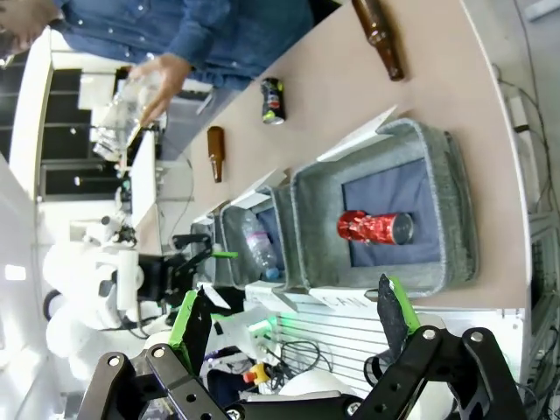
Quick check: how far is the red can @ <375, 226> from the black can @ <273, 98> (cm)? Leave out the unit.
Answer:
42.4
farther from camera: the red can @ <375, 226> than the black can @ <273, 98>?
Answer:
nope
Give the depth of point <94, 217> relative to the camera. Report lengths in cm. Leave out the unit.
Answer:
531.3
